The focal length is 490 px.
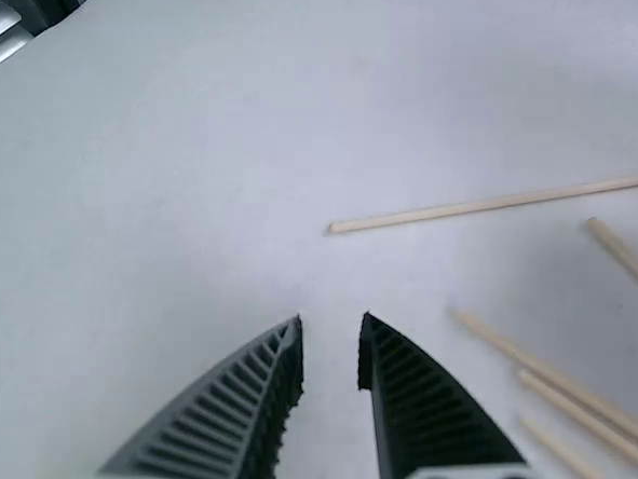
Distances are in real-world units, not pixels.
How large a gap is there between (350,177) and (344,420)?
13.6 cm

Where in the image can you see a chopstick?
(501, 201)

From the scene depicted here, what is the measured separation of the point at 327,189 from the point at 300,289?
65 millimetres

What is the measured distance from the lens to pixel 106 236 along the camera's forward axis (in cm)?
29.0

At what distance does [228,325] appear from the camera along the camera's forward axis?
0.243m

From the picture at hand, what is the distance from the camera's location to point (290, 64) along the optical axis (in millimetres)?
352

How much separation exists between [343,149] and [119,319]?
0.519ft

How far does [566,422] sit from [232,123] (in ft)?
0.835

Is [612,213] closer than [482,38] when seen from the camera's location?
Yes

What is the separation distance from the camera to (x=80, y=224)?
29.9 cm

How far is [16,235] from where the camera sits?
304 millimetres

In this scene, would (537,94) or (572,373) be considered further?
(537,94)

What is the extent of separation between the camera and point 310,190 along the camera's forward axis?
282 mm

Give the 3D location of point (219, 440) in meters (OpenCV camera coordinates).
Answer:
(-0.017, 0.035, 0.086)

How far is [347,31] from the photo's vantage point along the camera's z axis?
1.185 feet

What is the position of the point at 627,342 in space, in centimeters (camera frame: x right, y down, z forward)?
(13.0, 4.3, 20.2)

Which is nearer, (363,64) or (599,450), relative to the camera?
(599,450)

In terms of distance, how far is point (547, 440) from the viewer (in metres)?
0.189
